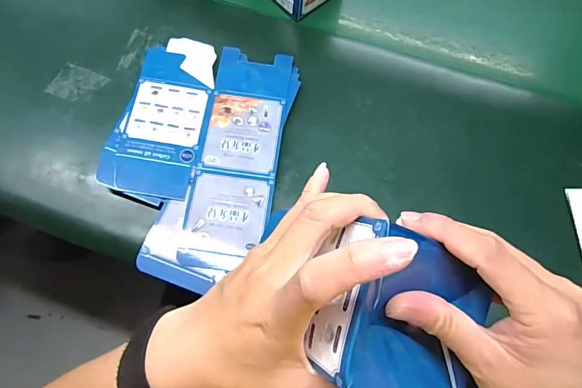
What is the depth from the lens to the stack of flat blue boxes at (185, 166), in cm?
41.7
